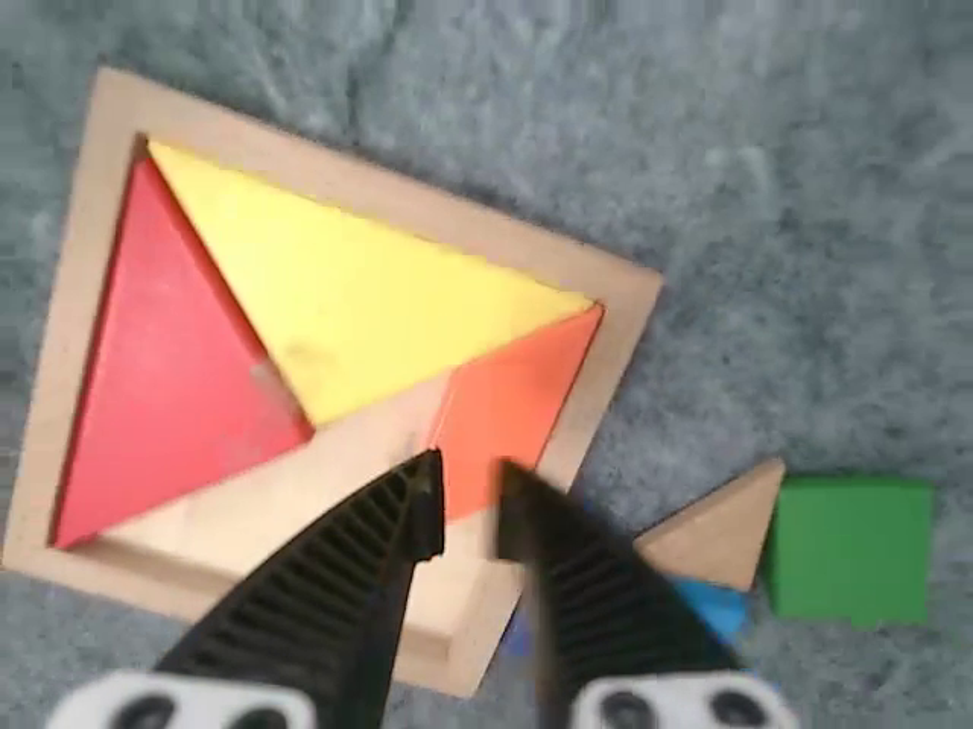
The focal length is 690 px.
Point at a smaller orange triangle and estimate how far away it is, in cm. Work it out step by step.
Location: (508, 403)
Opposite edges: (451, 380), (554, 425)
Size in pixels = sqrt((554 - 451)**2 + (425 - 380)**2) = 112 px
Physical size ~ 2.6 cm
Depth = focal length * physical size / size in pixels = 690 * 2.6 / 112 = 16.0 cm
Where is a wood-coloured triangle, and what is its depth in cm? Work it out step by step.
Location: (724, 530)
Opposite edges: (704, 497), (753, 581)
Size in pixels = sqrt((753 - 704)**2 + (581 - 497)**2) = 97 px
Physical size ~ 2.6 cm
Depth = focal length * physical size / size in pixels = 690 * 2.6 / 97 = 18.5 cm
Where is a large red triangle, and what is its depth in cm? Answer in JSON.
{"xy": [152, 365], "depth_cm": 15.4}
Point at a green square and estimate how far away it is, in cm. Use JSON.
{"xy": [849, 547], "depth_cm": 16.8}
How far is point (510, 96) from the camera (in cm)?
14.5
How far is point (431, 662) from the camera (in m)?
0.179
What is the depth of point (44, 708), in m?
0.198
